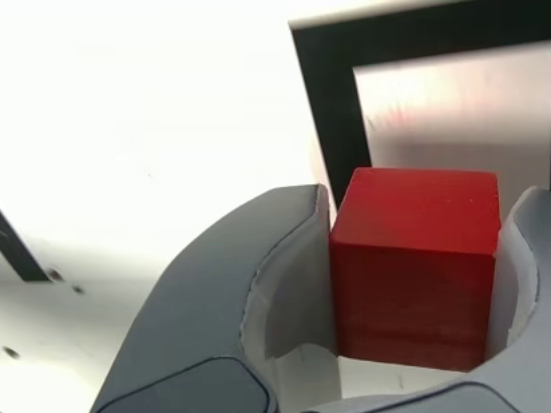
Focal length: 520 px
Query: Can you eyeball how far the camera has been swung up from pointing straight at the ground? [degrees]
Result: 40
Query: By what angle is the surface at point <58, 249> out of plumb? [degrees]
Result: 90
